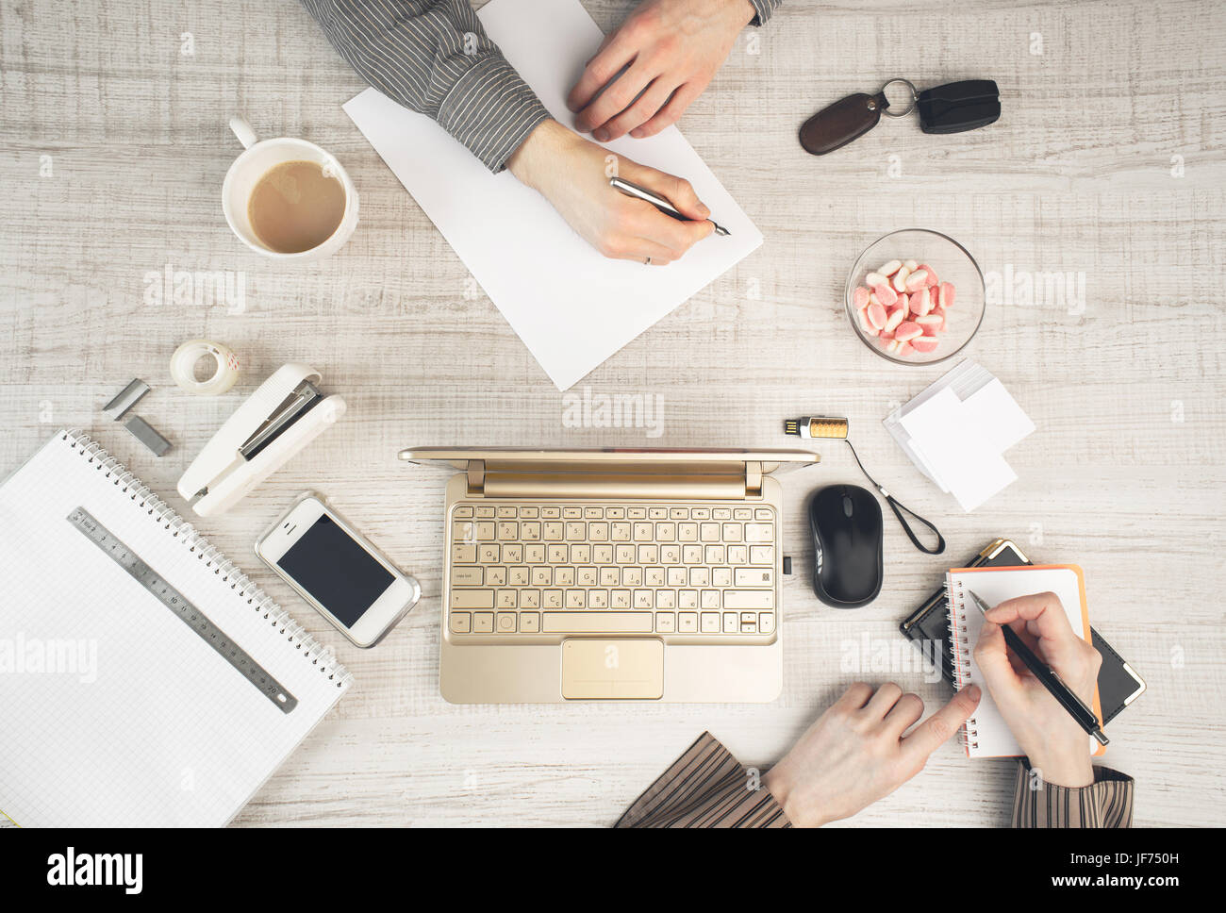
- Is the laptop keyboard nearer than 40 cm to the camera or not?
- No.
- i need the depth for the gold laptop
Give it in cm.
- 62 cm.
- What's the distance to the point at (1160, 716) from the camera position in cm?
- 64 cm.
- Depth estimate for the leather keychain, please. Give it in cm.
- 65 cm.
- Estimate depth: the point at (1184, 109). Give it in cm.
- 67 cm.
